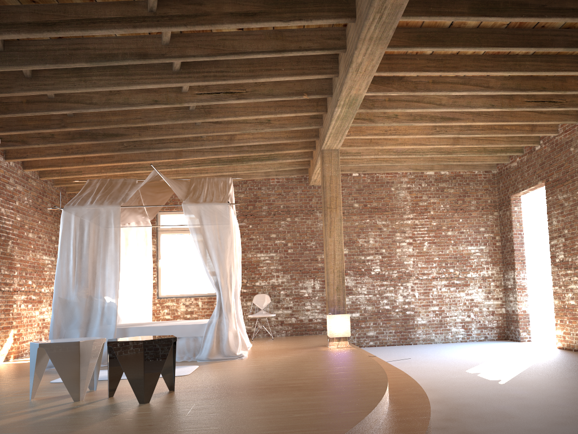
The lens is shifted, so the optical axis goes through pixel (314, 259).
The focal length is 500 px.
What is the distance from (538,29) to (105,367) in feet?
21.3

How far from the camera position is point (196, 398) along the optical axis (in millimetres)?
3996

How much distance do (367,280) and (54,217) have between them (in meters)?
6.27

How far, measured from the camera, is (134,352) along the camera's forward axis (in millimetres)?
3893

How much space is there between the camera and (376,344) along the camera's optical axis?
1041 cm

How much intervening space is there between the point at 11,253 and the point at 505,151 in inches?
351

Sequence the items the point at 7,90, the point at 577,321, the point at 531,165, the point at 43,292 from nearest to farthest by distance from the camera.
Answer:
the point at 7,90 < the point at 577,321 < the point at 43,292 < the point at 531,165

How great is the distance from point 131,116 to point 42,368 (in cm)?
376

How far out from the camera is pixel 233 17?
4.59m

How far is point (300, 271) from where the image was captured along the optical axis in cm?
1040

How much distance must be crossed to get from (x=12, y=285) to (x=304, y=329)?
528 cm

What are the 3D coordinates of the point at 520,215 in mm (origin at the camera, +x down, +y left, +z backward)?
(-933, -4281, -10311)

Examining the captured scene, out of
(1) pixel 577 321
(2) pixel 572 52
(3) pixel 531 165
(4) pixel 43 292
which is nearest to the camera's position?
(2) pixel 572 52

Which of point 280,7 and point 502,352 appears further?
point 502,352

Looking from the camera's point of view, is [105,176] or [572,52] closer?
[572,52]

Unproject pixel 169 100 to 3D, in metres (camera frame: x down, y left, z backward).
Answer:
(-2.00, 1.82, -6.25)

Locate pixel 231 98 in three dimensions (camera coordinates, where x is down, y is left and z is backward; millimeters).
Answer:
(-2055, 1051, -6319)

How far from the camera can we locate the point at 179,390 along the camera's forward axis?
14.4ft

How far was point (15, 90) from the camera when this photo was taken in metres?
5.52

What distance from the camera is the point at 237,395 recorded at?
13.3ft

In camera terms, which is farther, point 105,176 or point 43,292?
point 105,176

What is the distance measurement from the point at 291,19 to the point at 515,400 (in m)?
4.19

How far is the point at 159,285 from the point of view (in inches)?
401
